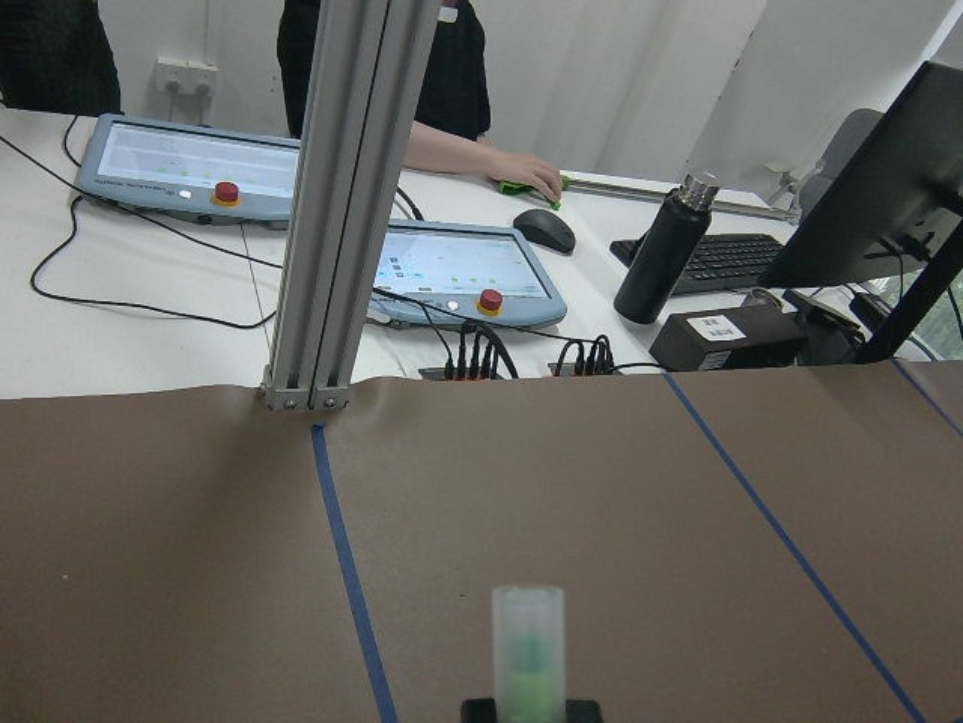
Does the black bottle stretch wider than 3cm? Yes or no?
Yes.
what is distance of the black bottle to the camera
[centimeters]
97.7cm.
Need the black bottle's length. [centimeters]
23.1cm.
